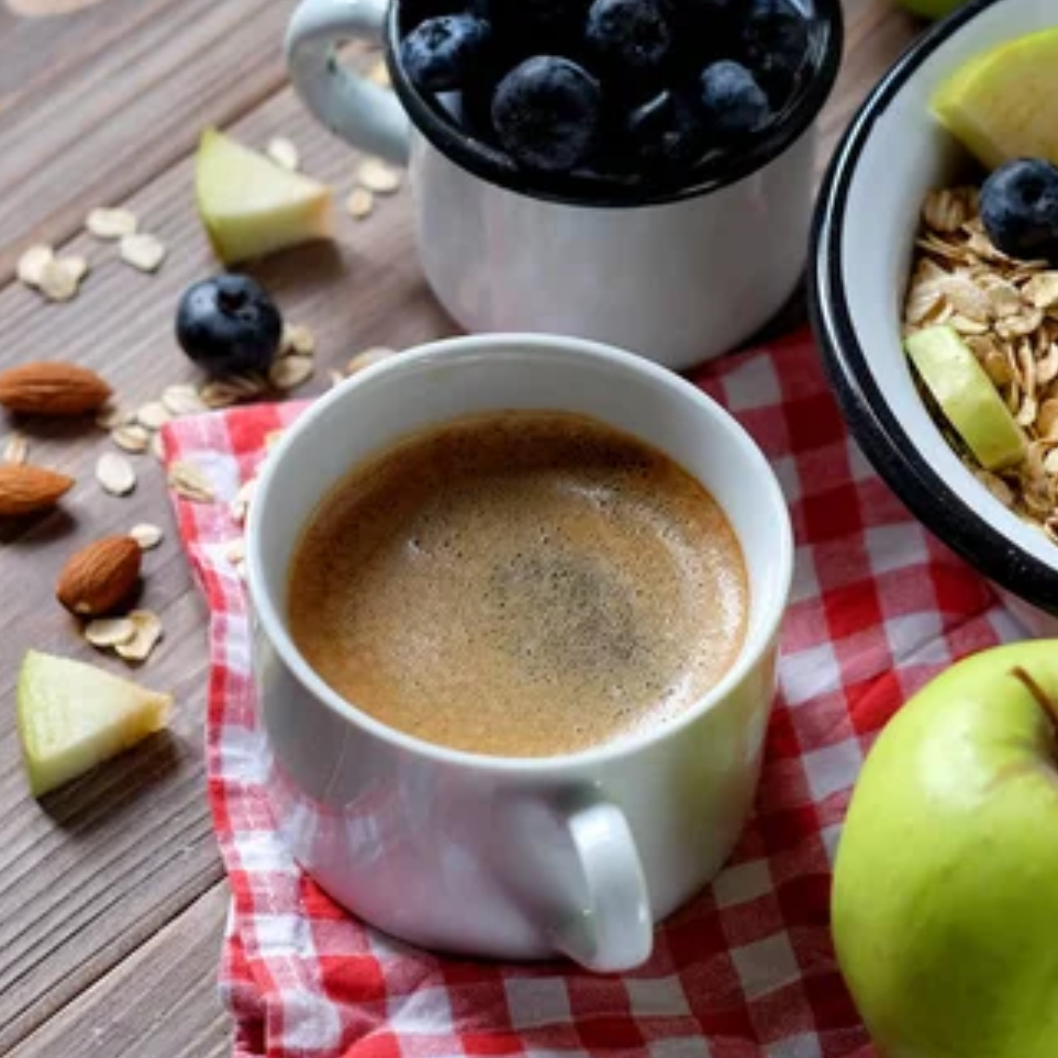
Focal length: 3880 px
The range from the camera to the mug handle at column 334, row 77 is 70.1 cm.
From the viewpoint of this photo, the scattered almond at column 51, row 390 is 68.0 cm away.
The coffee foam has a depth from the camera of 62.3 cm.
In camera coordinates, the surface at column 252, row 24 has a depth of 74.0 cm.
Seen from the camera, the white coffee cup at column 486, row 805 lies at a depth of 58.3 cm.
